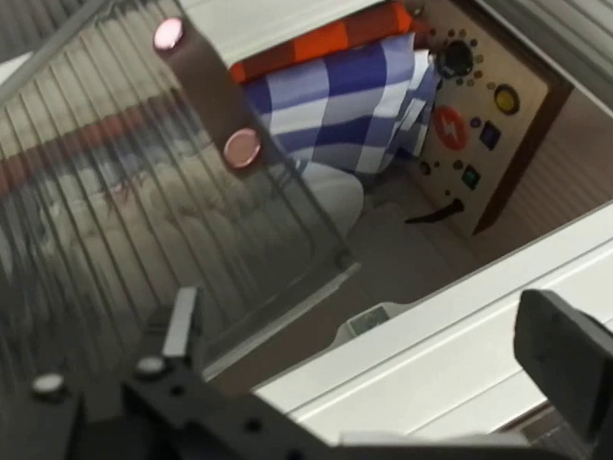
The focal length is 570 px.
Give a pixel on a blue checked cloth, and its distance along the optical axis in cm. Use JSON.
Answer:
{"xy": [343, 103], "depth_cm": 44.1}

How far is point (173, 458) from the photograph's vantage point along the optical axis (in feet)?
0.378

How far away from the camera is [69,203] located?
0.855 feet

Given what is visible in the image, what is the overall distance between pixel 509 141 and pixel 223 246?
0.970ft

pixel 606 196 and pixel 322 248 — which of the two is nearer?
pixel 322 248

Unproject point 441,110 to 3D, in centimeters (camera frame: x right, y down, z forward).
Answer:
(11.1, -10.0, 49.1)

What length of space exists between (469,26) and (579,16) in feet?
0.284

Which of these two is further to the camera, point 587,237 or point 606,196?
point 606,196

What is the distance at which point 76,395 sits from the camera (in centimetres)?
10.2

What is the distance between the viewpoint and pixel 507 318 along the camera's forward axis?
279mm

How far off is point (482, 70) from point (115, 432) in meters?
0.392

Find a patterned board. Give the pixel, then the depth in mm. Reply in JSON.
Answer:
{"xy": [481, 111], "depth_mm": 452}

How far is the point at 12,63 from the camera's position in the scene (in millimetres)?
352

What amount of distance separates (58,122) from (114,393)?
8.25 inches

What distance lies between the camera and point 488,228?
52.5cm

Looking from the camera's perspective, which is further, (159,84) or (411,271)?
(411,271)

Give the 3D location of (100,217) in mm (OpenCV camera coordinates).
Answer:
(-94, -6, 251)

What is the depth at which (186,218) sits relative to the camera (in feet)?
0.763

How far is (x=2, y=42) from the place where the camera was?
0.372 metres
